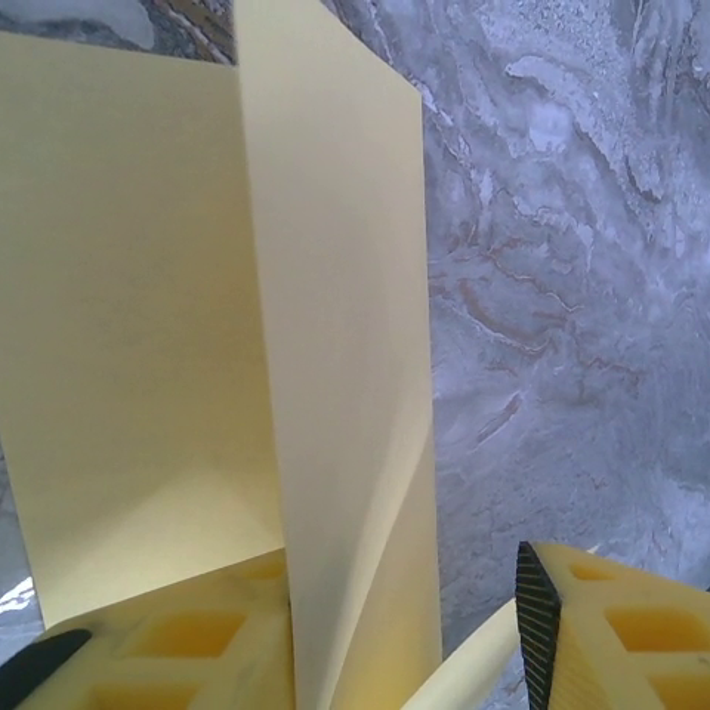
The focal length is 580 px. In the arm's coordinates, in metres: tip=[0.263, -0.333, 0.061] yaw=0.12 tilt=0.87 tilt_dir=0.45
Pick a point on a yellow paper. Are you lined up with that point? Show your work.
Yellow paper: at (354, 247)
Spot straight below the gripper: (266, 493)
Gap right in the image ≈ 0.019 m
Gap up in the image ≈ 0.051 m
Image right, in the arm's axes = (cos(yaw), sin(yaw)) = (cos(0.12), sin(0.12)) = (0.993, 0.120)
Image up, in the arm's axes = (-sin(yaw), cos(yaw)) = (-0.120, 0.993)
Move = gap right * image right + gap up * image up = 0.019 * (0.993, 0.120) + 0.051 * (-0.120, 0.993) = (0.013, 0.053) m
New position = tip + move = (0.263, -0.333) + (0.013, 0.053) = (0.276, -0.280) m
Length of the move = sqrt(0.013^2 + 0.053^2) = 0.055 m
Lined up (within 0.02 m)? 0.055 >= 0.02, so no
